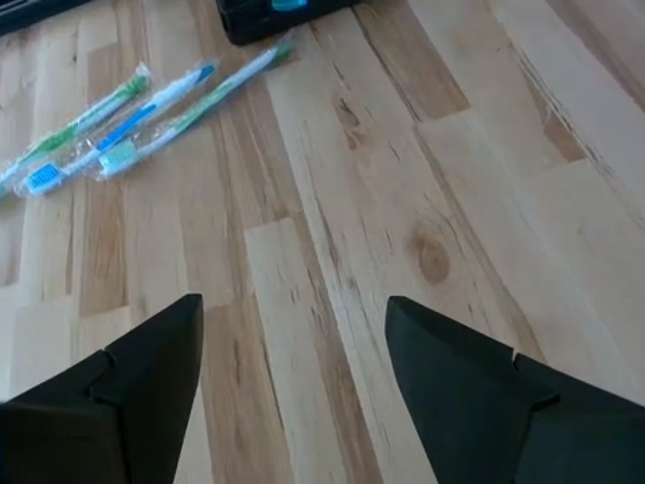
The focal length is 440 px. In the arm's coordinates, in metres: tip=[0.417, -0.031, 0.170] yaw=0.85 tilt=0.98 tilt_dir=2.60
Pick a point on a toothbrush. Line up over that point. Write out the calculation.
Toothbrush: pixel (50, 175)
Going straight down, the gripper lands at: (356, 439)
Offset right in the image ≈ -0.220 m
Offset up in the image ≈ 0.203 m
Image right, in the arm's axes = (cos(yaw), sin(yaw)) = (cos(0.85), sin(0.85)) = (0.660, 0.751)
Image up, in the arm's axes = (-sin(yaw), cos(yaw)) = (-0.751, 0.660)
Move = offset right × image right + offset up × image up = -0.220 × (0.660, 0.751) + 0.203 × (-0.751, 0.660) = (-0.298, -0.031) m
Target = tip + move = (0.417, -0.031) + (-0.298, -0.031) = (0.119, -0.062) m
Length of the move = √((-0.298)² + (-0.031)²) = 0.300 m
Lined up already (within 0.02 m)? 0.300 ≥ 0.02, so no
